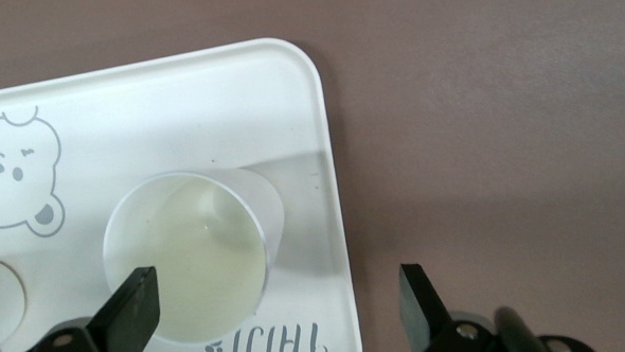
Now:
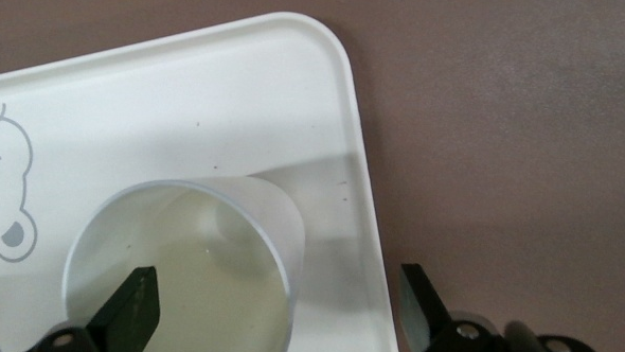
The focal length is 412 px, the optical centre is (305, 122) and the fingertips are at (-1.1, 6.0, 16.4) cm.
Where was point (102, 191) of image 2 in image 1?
[120, 179]
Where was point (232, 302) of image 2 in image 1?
[225, 267]
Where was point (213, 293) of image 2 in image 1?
[210, 259]
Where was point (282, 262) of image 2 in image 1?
[266, 238]
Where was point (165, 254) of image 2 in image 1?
[174, 229]
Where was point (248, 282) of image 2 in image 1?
[237, 252]
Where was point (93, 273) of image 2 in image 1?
[123, 242]
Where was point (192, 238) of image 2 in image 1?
[194, 216]
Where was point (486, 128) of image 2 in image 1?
[429, 132]
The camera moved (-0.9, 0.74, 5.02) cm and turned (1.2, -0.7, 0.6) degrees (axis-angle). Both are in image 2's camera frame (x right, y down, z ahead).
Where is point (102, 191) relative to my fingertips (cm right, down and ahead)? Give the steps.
Match in image 1: (120, 179)
Lens distortion: small
Corrected for the turn = (120, 179) rotated by (-1.2, 0.7, -0.6) degrees = (126, 189)
Parallax in x = 126 - 102 = 24 px
Pixels from centre = 126 - 305 = -179 px
Depth = (focal length × move right - pixels from centre × move ahead) / parallax = (412 × (-0.9) - (-179) × 5.02) / 24 = (-370.8 - (-898.58)) / 24 = 527.78 / 24 = 22.0 cm
Right of the camera ≈ -11.0 cm
Down from the camera ≈ 3.7 cm
From the fingertips = (right, down, depth) - fingertips = (-11.0, 3.7, 22.0) - (-1.1, 6.0, 16.4) = (-9.9, -2.3, 5.6) cm
Between the fingers? no
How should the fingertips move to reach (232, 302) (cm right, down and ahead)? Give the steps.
Match in image 1: (225, 267)
Lens distortion: small
Corrected for the turn = (225, 267) rotated by (-1.2, 0.7, -0.6) degrees = (231, 277)
Parallax in y = 277 - 302 = -25 px
Pixels from centre = 277 - 122 = 155 px
Depth = (focal length × move down - pixels from centre × move ahead) / parallax = (412 × 0.74 - 155 × 5.02) / (-25) = (304.88 - 778.1) / (-25) = -473.22 / (-25) = 18.9 cm
Right of the camera = (x - centre x) × depth / focal length = (232 - 305) × 18.9 / 412 = -3.3 cm
Down from the camera = (y - centre y) × depth / focal length = (302 - 122) × 18.9 / 412 = 8.3 cm
From the fingertips = (right, down, depth) - fingertips = (-3.3, 8.3, 18.9) - (-1.1, 6.0, 16.4) = (-2.2, 2.3, 2.5) cm
Between the fingers? no
